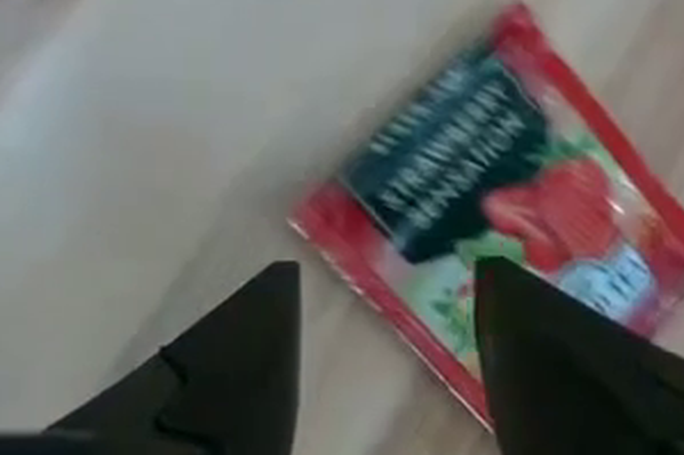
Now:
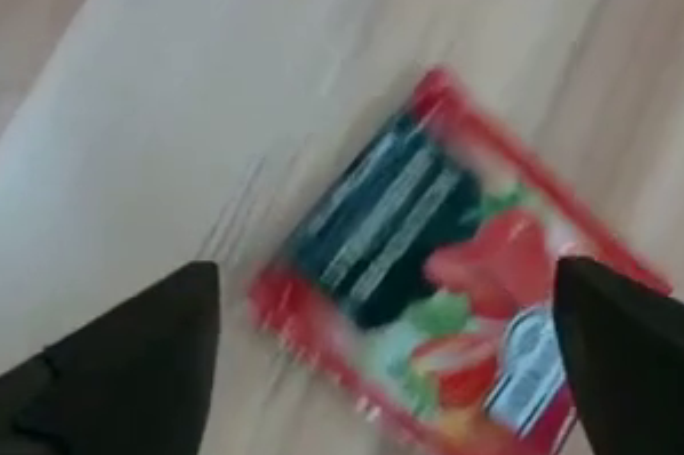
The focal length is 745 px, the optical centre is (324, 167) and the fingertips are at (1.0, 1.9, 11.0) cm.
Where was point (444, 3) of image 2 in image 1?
out of view
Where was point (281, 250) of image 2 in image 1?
[335, 175]
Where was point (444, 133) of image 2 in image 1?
[514, 73]
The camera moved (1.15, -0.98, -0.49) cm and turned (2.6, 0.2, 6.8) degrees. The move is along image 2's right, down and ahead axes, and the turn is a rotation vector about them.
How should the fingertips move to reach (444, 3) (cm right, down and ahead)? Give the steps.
Same point in image 1: out of view, so can't triangulate
Depth ≈ 16.6 cm
Right of the camera = (x - centre x) * depth / focal length = (444 - 324) * 16.6 / 745 = 2.7 cm
Down from the camera = (y - centre y) * depth / focal length = (3 - 167) * 16.6 / 745 = -3.7 cm
Offset = (right, down, depth) - fingertips = (2.7, -3.7, 16.6) - (1.0, 1.9, 11.0) = (1.7, -5.6, 5.6) cm
Between the fingers? no
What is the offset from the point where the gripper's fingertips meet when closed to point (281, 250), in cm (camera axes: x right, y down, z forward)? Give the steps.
Same point in image 1: (335, 175)
Lens distortion: small
With the camera's turn undone = (335, 175) rotated by (-2.6, -0.2, -6.8) degrees = (335, 208)
Parallax in x = 335 - 281 = 54 px
Pixels from centre = 335 - 324 = 11 px
Depth = (focal length * move right - pixels from centre * move ahead) / parallax = (745 * 1.15 - 11 * (-0.49)) / 54 = (856.75 - (-5.39)) / 54 = 862.14 / 54 = 16.0 cm
Right of the camera = (x - centre x) * depth / focal length = (281 - 324) * 16.0 / 745 = -0.9 cm
Down from the camera = (y - centre y) * depth / focal length = (250 - 167) * 16.0 / 745 = 1.8 cm
Offset = (right, down, depth) - fingertips = (-0.9, 1.8, 16.0) - (1.0, 1.9, 11.0) = (-1.9, -0.1, 5.0) cm
Between the fingers? no
